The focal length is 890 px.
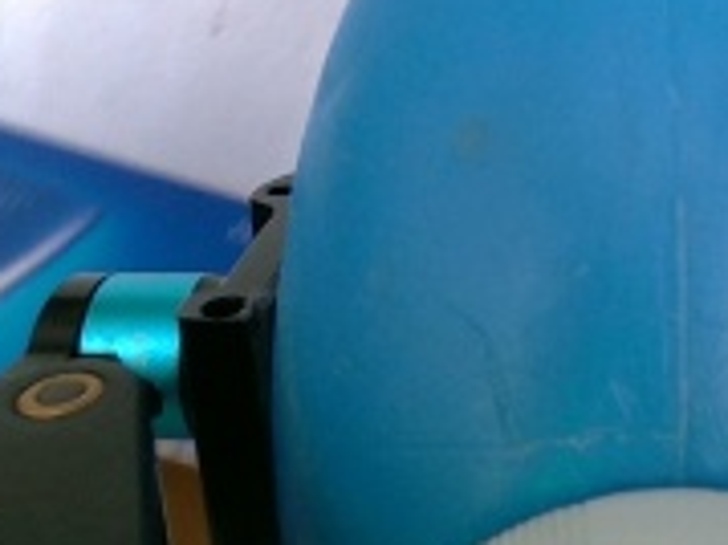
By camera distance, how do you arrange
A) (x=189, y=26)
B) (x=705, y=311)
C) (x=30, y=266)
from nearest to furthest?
(x=705, y=311), (x=30, y=266), (x=189, y=26)

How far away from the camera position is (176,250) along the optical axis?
1.035 ft

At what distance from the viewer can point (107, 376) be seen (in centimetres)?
8.2

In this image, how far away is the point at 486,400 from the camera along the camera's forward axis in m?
0.066

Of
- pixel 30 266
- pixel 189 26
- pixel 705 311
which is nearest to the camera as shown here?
pixel 705 311

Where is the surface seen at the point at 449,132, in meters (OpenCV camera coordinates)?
(0.007, -0.012, 0.072)

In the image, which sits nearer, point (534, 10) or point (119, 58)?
point (534, 10)

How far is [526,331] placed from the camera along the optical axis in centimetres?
6.6

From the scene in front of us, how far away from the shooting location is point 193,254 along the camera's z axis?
1.039 ft

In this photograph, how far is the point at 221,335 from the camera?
84 mm

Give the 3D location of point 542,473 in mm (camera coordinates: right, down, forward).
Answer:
(13, 14, 63)

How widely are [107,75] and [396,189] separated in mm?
306

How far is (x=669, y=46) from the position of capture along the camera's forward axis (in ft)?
0.223

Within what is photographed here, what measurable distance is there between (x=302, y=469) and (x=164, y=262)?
24.0cm

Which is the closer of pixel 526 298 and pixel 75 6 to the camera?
pixel 526 298

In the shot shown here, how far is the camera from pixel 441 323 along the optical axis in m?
0.068

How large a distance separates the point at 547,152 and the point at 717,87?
0.015 m

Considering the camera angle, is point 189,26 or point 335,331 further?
point 189,26

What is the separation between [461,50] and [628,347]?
0.029m

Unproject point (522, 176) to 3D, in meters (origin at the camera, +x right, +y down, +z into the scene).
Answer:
(0.013, -0.008, 0.069)

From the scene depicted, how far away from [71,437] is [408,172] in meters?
0.033

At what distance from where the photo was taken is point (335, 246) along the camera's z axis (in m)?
0.075
